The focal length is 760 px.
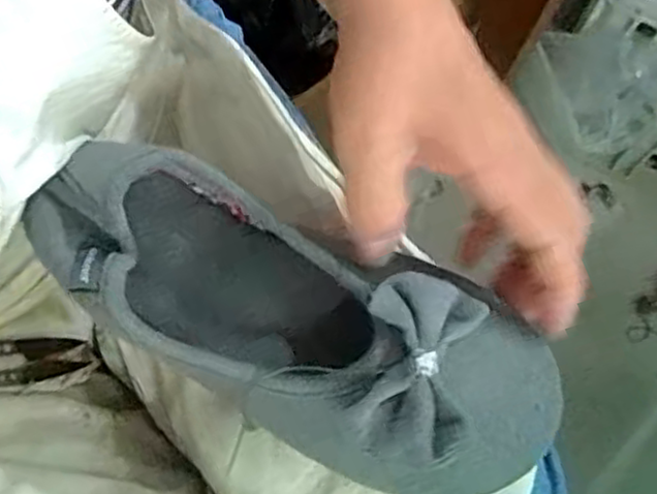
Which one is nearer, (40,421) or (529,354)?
(529,354)

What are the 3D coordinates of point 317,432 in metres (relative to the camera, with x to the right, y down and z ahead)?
(-0.004, 0.075, 0.298)

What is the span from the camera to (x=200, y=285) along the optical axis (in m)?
0.33

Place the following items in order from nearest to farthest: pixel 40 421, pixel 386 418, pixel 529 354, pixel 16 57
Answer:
pixel 16 57
pixel 386 418
pixel 529 354
pixel 40 421

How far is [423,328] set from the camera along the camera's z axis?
0.28 meters

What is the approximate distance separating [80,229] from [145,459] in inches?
5.47

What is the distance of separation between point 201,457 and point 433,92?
0.689 ft

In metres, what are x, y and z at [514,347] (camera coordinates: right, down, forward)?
(0.076, 0.042, 0.309)

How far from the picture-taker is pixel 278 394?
291mm

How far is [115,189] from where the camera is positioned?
0.30m

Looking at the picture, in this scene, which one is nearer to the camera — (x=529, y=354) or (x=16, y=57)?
(x=16, y=57)

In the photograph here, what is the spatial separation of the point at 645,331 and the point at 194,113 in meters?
0.64

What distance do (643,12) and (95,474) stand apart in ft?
1.88

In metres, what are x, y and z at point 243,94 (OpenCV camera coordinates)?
(-0.046, -0.080, 0.410)

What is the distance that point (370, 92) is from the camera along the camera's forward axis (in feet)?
0.94

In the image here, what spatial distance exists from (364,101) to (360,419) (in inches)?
4.65

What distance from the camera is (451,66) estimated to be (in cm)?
28.7

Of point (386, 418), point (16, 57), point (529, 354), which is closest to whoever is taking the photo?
point (16, 57)

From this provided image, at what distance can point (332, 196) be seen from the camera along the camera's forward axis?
1.279ft

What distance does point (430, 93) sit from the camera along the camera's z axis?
280 millimetres

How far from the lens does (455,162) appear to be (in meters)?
0.28
